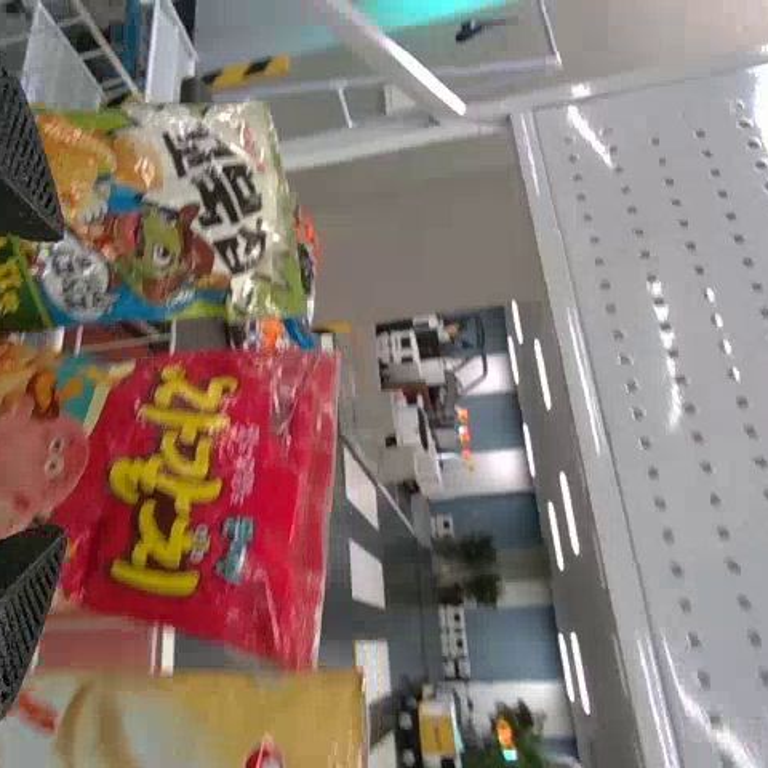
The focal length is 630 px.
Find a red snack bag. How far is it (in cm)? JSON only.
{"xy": [181, 468], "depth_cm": 31.1}
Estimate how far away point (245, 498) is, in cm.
31.2
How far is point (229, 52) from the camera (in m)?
2.18
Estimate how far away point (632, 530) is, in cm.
31.1
